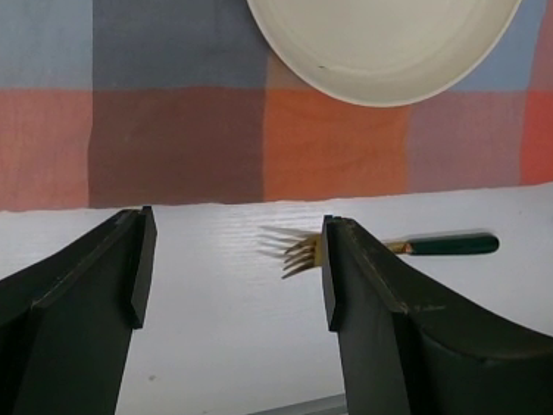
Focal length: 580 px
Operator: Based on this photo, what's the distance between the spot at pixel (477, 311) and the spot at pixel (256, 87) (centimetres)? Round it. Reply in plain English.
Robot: Estimated: 27 centimeters.
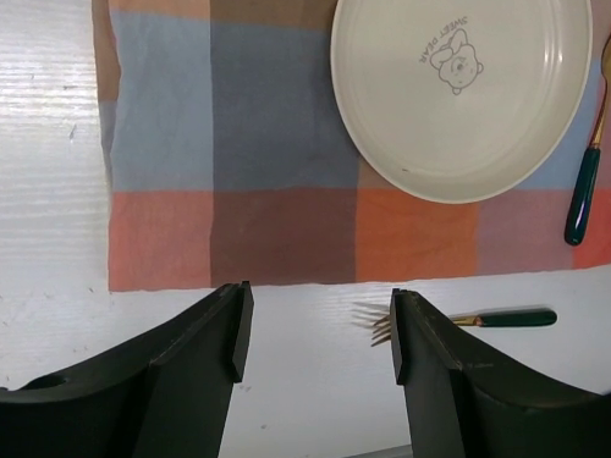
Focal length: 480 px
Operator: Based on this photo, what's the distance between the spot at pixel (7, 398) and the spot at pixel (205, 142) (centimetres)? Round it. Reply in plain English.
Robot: Estimated: 25 centimeters.
